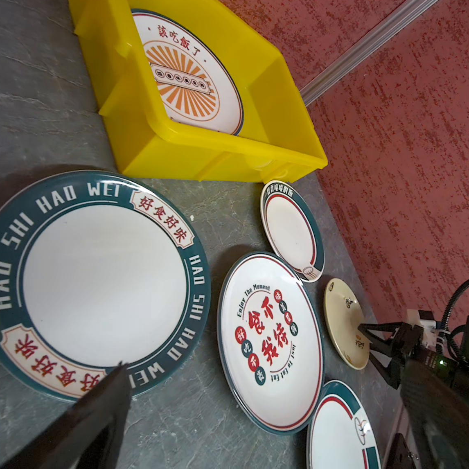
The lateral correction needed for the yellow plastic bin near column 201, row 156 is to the left.
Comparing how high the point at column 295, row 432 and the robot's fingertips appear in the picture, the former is lower.
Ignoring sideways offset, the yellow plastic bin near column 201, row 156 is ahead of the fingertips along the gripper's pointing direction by 24 cm.
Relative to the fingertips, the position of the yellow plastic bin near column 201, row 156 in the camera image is higher.
